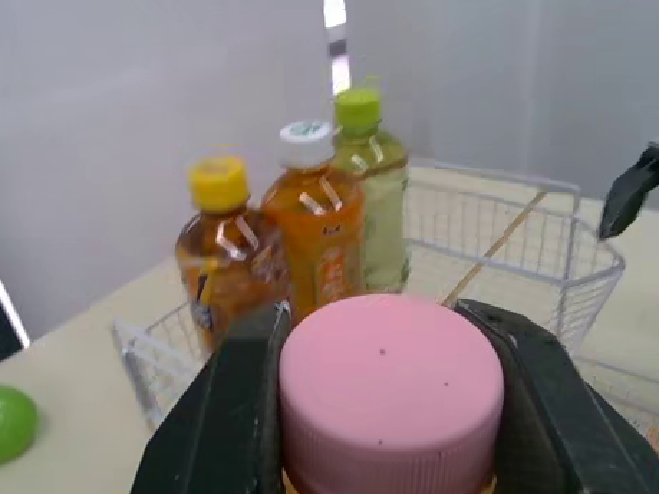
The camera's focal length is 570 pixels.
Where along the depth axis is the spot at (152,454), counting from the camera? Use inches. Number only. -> 2.5
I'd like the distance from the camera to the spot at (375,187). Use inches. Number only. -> 14.9
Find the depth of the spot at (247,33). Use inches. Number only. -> 36.5
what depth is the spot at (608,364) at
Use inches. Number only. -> 19.5
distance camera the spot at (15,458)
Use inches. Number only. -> 20.4
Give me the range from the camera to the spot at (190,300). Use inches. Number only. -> 12.4
